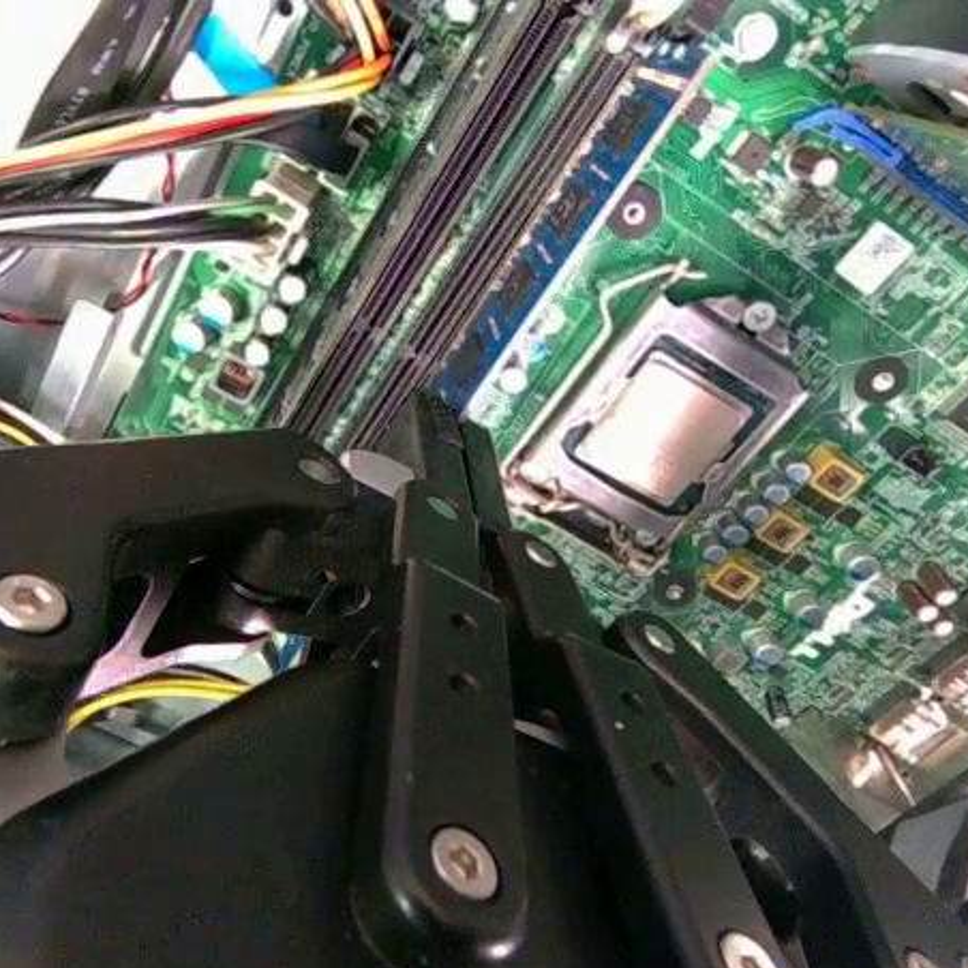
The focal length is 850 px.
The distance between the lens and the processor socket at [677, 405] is 8 inches.
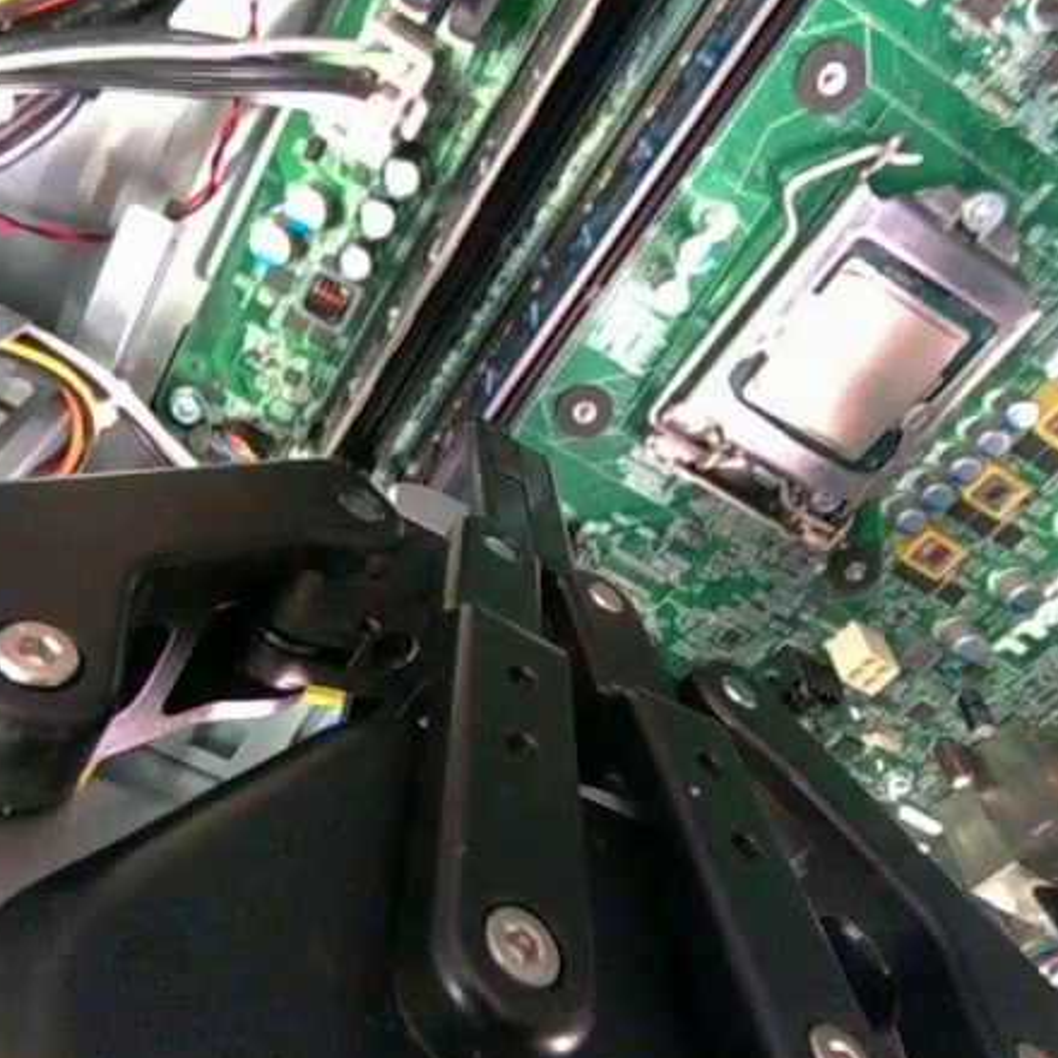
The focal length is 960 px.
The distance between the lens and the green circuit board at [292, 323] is 8 inches.
